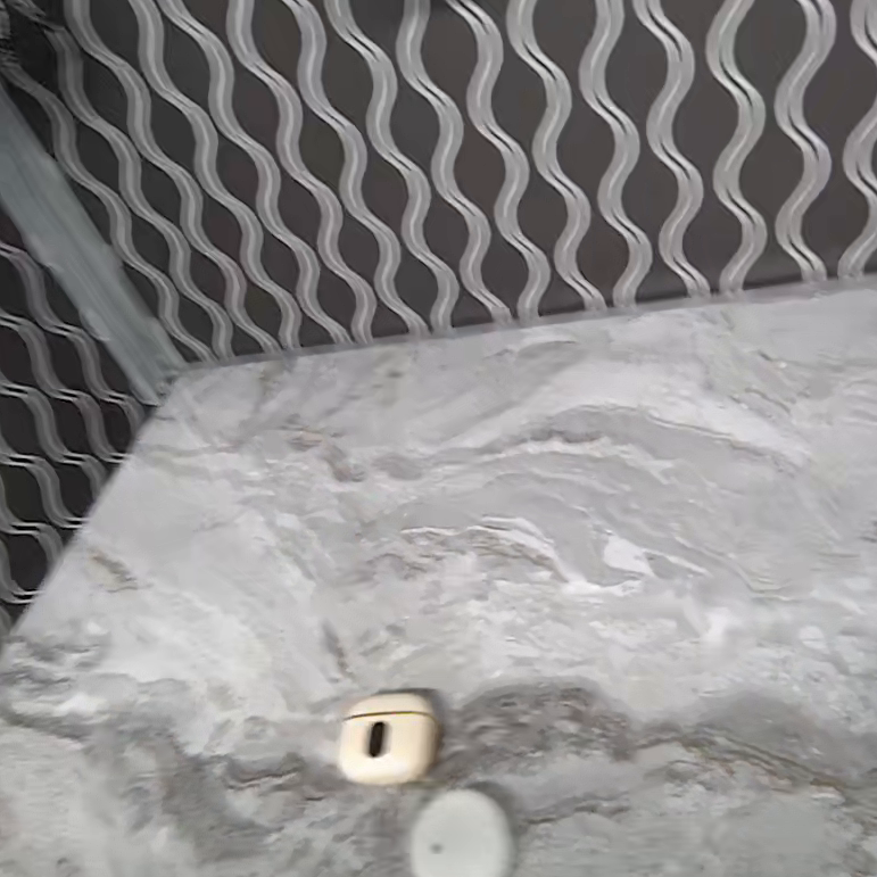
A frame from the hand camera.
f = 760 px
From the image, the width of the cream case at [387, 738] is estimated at 5.5cm.
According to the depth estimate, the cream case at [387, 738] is 39.6cm from the camera.
